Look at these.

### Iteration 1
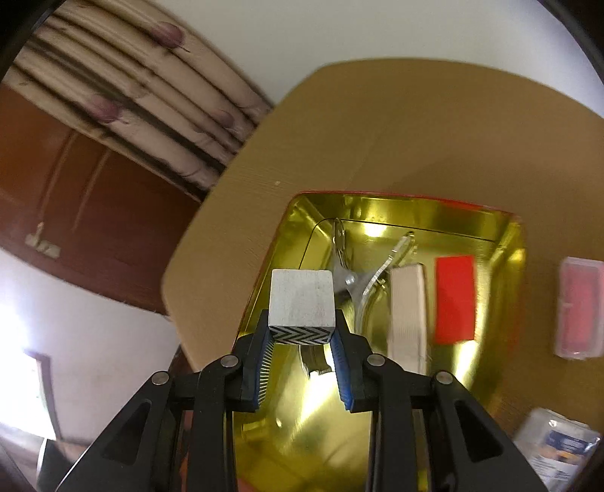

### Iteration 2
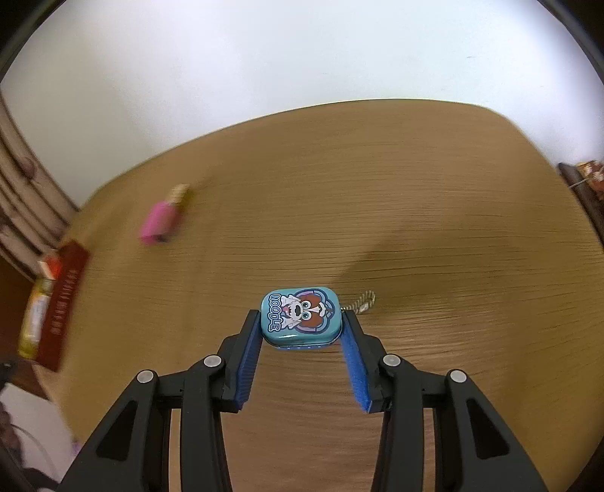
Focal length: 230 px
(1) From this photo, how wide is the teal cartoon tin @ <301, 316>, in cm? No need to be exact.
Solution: 4 cm
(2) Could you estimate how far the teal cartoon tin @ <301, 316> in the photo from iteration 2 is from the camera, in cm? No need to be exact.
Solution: 11 cm
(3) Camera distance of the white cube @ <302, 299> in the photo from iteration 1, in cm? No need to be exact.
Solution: 10 cm
